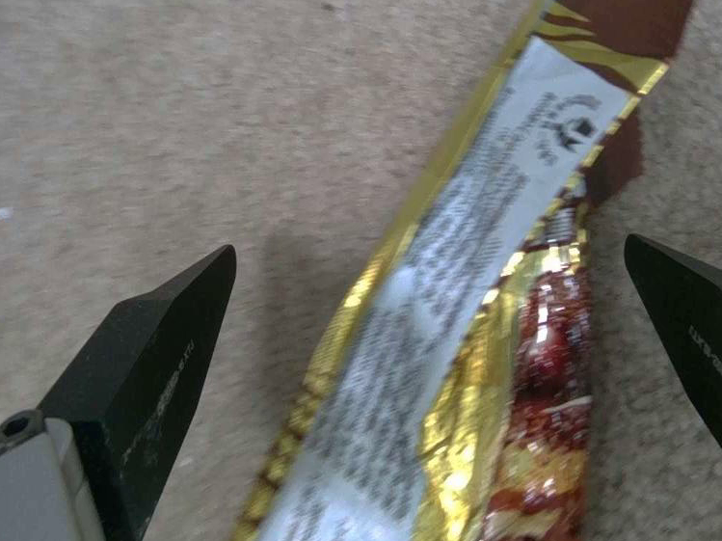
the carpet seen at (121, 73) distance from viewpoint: 16.4 centimeters.
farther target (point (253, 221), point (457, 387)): Point (253, 221).
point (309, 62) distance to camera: 15.2 centimeters.
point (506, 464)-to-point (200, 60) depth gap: 4.2 centimeters.
